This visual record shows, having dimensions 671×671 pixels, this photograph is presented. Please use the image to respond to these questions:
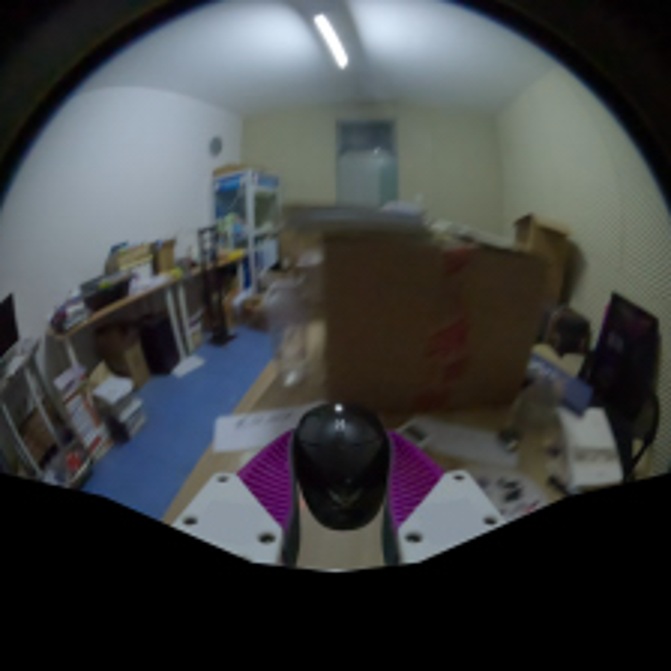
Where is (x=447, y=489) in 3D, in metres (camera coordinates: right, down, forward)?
(0.045, 0.062, 0.084)

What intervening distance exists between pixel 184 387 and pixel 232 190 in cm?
261.9

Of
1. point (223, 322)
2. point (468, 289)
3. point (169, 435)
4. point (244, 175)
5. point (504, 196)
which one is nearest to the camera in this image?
point (468, 289)

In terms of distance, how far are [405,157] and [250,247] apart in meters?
2.62

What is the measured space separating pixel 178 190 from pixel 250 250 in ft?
4.14

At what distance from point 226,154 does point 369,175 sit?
227.5cm

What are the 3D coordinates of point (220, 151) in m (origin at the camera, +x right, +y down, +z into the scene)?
(-1.744, -2.762, 2.910)

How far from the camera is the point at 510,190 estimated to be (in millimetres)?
2770

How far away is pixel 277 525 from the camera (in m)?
0.07

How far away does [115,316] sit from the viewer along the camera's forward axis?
168.4 cm

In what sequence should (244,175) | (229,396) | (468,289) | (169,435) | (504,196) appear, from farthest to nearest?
(504,196), (244,175), (229,396), (169,435), (468,289)

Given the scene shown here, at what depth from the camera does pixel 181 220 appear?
8.220ft

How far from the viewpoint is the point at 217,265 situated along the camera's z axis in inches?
93.79

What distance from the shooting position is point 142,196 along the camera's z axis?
1798mm

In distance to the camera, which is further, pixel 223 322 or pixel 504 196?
pixel 504 196

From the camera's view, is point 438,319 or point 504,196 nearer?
point 438,319

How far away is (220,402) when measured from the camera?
5.258ft

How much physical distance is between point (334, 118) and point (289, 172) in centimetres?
119.6

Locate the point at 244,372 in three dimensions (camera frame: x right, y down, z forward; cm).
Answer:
(-72.3, 29.9, 196.5)

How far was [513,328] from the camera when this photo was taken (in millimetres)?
396

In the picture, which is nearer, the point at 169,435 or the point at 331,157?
the point at 169,435

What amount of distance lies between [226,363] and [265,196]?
2.55 meters

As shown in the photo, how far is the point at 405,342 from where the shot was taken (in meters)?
0.41
